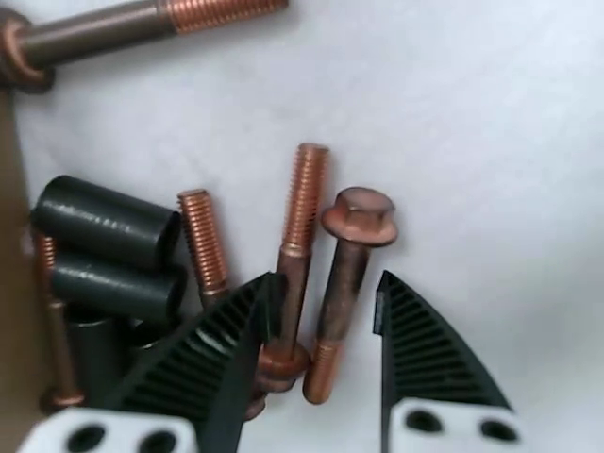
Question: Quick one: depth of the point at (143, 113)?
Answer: 4.8 inches

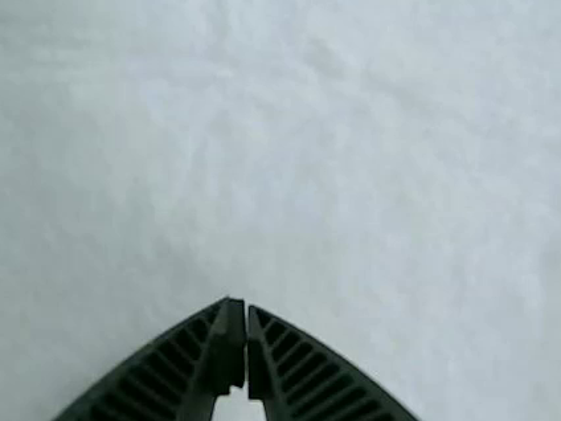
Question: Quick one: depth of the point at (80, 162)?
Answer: 6.4 inches

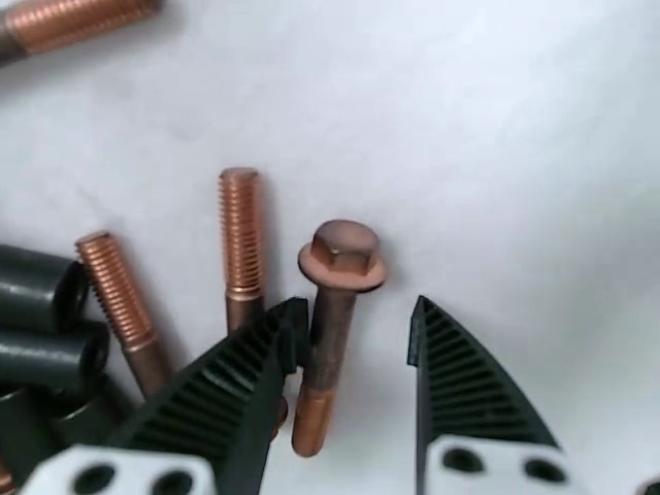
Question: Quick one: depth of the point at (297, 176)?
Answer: 4.5 inches

